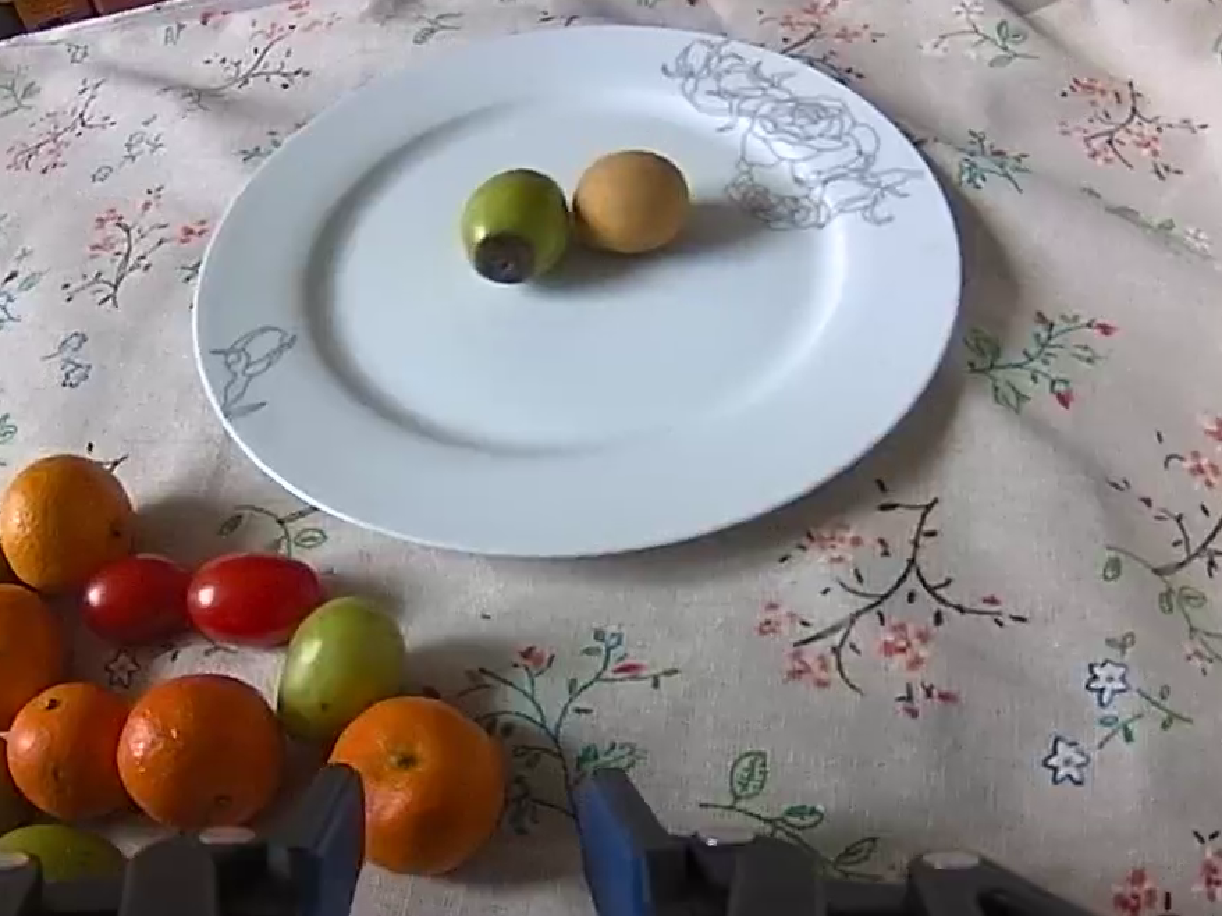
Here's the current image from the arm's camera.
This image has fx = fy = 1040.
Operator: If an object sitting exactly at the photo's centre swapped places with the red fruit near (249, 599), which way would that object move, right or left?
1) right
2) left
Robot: 2) left
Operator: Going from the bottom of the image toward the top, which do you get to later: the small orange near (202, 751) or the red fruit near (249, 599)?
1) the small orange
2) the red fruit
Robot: 2) the red fruit
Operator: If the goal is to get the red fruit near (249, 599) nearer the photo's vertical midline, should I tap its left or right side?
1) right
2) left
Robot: 2) left
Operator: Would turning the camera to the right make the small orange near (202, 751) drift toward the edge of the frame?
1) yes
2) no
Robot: 1) yes
